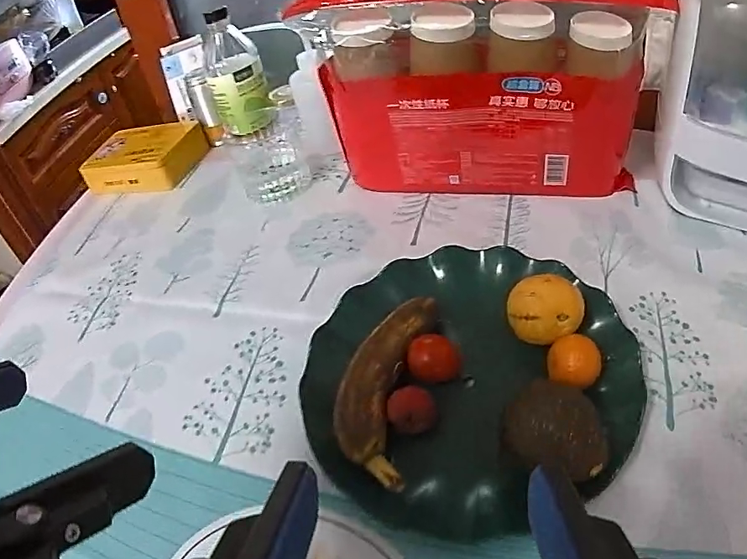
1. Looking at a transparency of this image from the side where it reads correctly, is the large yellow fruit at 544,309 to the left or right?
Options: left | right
right
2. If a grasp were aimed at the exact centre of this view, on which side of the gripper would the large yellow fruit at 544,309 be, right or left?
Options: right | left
right
